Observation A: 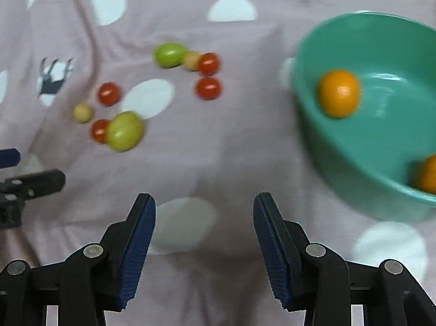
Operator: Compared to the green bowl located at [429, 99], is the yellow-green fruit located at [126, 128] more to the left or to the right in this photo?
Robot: left
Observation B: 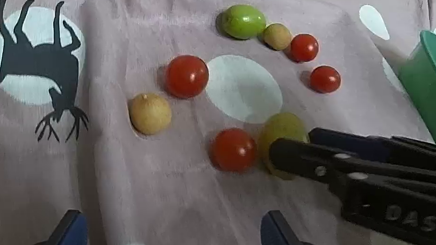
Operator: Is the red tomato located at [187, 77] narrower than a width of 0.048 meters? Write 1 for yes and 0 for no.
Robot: 1
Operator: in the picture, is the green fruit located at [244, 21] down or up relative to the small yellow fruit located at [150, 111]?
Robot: up
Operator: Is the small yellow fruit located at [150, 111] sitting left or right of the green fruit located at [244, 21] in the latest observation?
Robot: left
